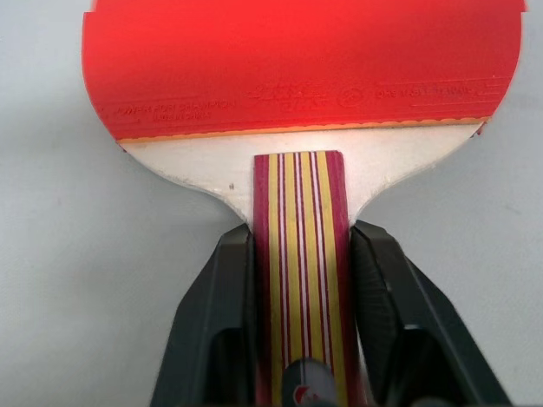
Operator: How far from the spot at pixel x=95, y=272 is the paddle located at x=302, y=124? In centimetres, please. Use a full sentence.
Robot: The estimated distance from the spot at pixel x=95, y=272 to the paddle located at x=302, y=124 is 7.6 cm.
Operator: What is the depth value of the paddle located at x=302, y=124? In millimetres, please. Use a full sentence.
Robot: The paddle located at x=302, y=124 lies at roughly 98 mm from the camera.
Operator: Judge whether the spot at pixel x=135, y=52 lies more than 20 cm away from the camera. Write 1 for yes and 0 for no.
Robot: 0
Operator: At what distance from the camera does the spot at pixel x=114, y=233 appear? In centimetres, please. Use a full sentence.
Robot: The estimated depth of the spot at pixel x=114, y=233 from the camera is 10.7 cm.
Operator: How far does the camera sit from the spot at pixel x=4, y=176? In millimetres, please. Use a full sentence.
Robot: The spot at pixel x=4, y=176 lies at roughly 112 mm from the camera.
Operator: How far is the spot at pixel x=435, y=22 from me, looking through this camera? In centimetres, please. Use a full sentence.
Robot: Looking through the camera, the spot at pixel x=435, y=22 is about 10.3 cm away.
